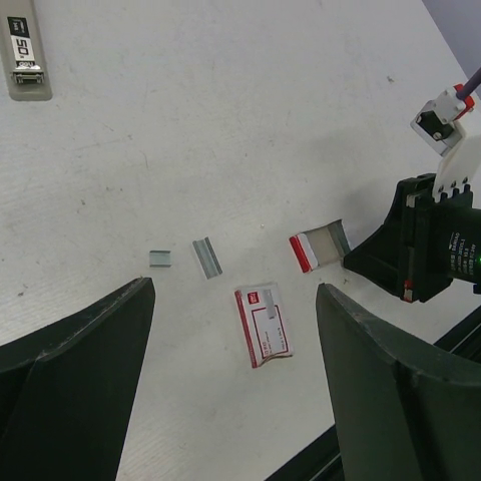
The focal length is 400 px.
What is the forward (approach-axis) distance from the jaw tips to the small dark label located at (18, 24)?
0.239 meters

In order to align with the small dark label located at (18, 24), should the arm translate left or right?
left

